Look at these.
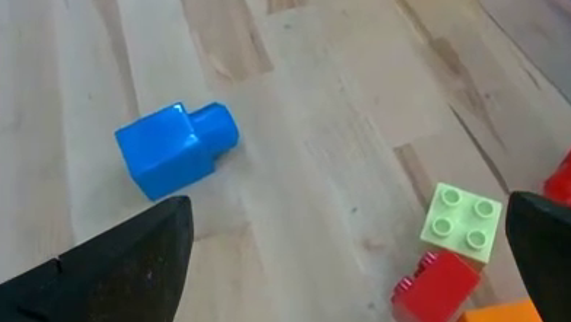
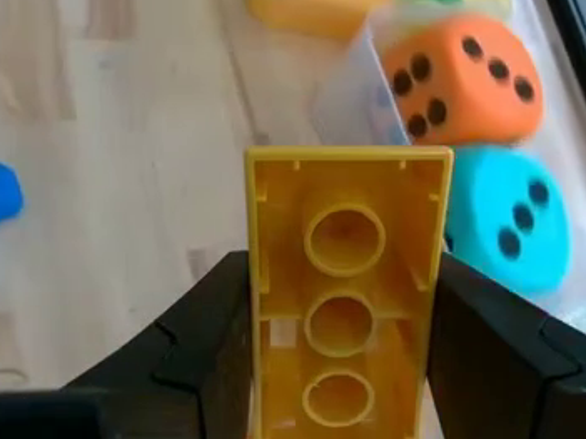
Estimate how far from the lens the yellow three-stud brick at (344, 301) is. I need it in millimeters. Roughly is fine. about 97 millimeters
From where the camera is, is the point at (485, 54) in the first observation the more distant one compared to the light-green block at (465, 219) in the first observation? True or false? true
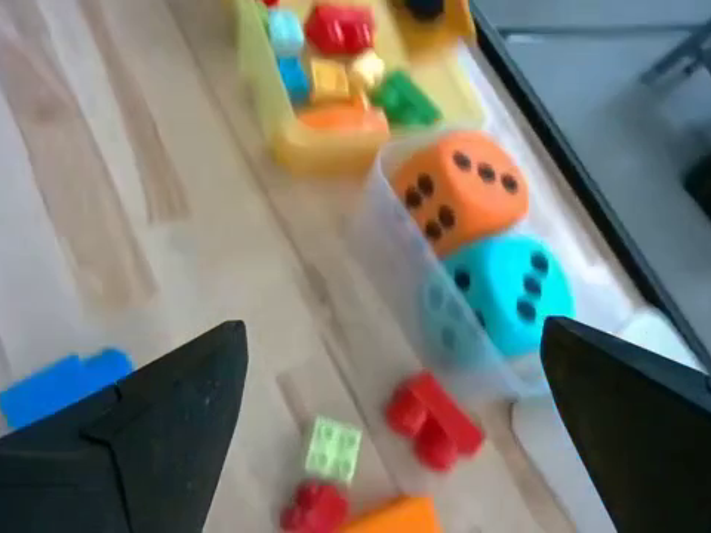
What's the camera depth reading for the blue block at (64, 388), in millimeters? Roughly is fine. about 242 millimeters
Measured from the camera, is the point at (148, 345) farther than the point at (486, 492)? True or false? false
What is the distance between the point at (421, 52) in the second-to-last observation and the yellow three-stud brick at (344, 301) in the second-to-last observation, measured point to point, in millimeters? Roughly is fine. about 260 millimeters
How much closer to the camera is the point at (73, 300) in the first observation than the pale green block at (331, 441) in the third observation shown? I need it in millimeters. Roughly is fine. 232 millimeters
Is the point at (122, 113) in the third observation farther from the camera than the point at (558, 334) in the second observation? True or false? true
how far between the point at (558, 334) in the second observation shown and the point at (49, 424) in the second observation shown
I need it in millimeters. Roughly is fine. about 62 millimeters
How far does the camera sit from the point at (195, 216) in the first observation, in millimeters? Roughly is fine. about 257 millimeters
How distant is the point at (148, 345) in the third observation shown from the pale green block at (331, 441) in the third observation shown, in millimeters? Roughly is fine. about 126 millimeters
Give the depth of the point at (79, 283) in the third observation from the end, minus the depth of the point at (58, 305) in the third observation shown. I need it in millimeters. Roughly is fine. -215 millimeters
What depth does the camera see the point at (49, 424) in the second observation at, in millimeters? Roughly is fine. about 34 millimeters
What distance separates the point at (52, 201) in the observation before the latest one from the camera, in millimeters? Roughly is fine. about 273 millimeters
